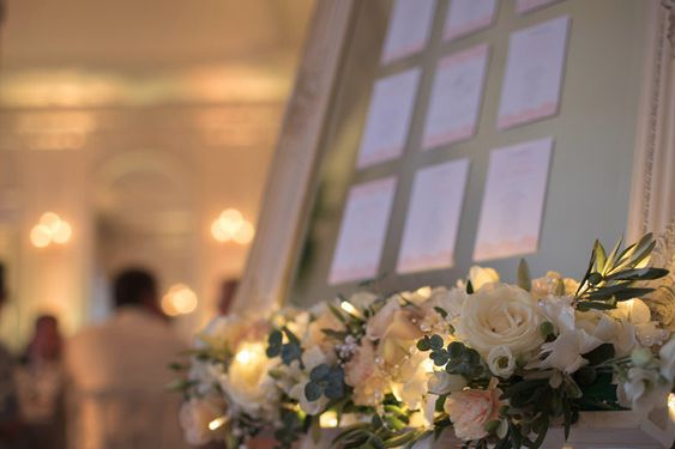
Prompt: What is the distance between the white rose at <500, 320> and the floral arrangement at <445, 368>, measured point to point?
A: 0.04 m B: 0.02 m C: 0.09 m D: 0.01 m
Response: C

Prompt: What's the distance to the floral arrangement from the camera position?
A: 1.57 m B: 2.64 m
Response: A

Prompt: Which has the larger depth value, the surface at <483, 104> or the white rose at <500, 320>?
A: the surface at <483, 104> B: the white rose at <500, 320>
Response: A

